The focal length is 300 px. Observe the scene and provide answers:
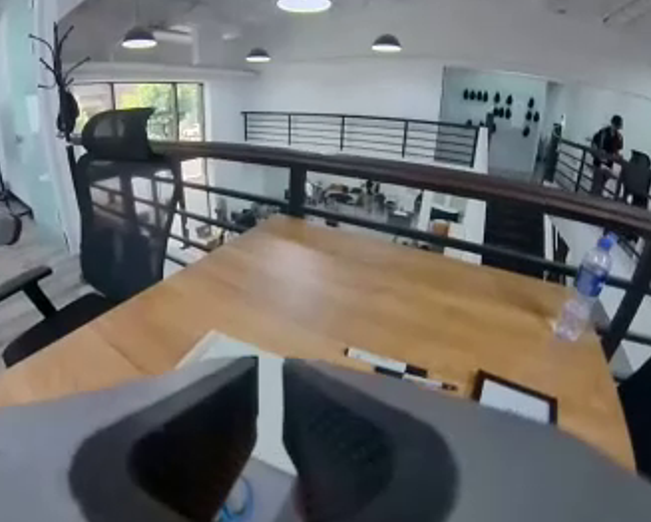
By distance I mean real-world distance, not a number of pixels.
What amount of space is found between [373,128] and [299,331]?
6.769 m

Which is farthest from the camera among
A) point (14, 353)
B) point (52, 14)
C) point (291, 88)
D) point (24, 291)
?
point (291, 88)

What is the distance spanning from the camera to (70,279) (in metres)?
1.863

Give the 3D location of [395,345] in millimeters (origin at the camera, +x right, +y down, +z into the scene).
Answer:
(134, 163, 580)

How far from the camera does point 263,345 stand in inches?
21.73

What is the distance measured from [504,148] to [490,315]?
676.1cm

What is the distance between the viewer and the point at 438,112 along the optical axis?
19.144 ft

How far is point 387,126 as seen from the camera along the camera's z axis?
638.0 cm

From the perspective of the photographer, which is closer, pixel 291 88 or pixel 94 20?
pixel 94 20

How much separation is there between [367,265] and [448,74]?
6609 mm

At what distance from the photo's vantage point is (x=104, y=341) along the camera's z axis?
1.609ft

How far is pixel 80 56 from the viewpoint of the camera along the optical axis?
3049 millimetres

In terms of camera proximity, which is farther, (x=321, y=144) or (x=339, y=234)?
(x=321, y=144)

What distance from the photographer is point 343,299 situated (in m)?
0.694

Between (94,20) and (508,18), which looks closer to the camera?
(94,20)

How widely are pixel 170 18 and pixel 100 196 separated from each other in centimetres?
527.1

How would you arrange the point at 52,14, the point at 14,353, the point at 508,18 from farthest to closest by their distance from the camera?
the point at 508,18 > the point at 52,14 > the point at 14,353

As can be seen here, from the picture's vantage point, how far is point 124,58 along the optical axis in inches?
143.95

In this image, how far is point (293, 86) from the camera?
645.6cm

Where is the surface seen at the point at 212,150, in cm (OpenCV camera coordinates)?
(-54.2, -52.8, 130.5)

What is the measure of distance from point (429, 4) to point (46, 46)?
20.848ft

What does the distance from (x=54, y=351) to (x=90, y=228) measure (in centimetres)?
69.9

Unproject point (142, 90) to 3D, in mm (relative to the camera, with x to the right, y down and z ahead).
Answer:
(-3598, -3346, 4645)
